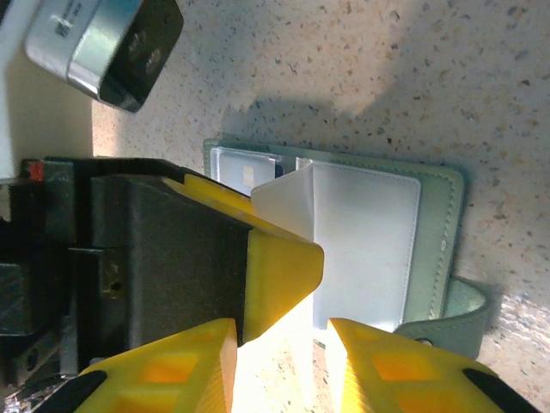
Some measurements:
Q1. If I'm looking through this camera, how far away is point (x=495, y=189)?
Options: 43.0 centimeters | 11.2 centimeters | 21.9 centimeters
A1. 11.2 centimeters

Q2. Is point (x=347, y=28) more than 10 centimeters from where the picture was taken?
Options: Yes | No
A2. Yes

Q3. Which is farther from the spot the photo was taken from, point (x=233, y=89) or point (x=174, y=15)?
Options: point (x=233, y=89) | point (x=174, y=15)
A3. point (x=233, y=89)

Q4. What is the Euclidean distance between point (x=351, y=236) and point (x=495, y=189)?
Options: 12.6 centimeters | 2.7 centimeters | 5.8 centimeters | 27.2 centimeters
A4. 5.8 centimeters

Q5. Tell me which of point (x=351, y=236) and point (x=116, y=96) sits nearer to the lens.
Options: point (x=116, y=96) | point (x=351, y=236)
A5. point (x=116, y=96)

Q6. Depth estimate for point (x=86, y=100), please.
Options: 13.1 centimeters | 19.8 centimeters | 29.8 centimeters | 8.7 centimeters
A6. 13.1 centimeters

